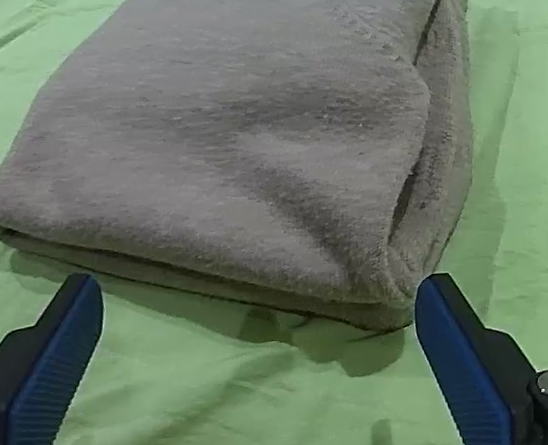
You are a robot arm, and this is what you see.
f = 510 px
Looking through the camera, pixel column 54, row 124 is about twenty-five centimetres away.
Looking at pixel column 328, row 263 and pixel column 75, row 32, the one further back is pixel column 75, row 32.
In camera coordinates, pixel column 533, row 121 has a depth of twenty-three centimetres.
The range from the camera to pixel column 180, row 389 is twenty centimetres.
Relative to the camera, pixel column 202, row 220 sits at a depth of twenty centimetres.
The Euclidean distance from pixel column 328, row 263 to pixel column 199, row 220 measures five centimetres.
distance from pixel column 54, row 124 to pixel column 180, row 389 is roughly fifteen centimetres
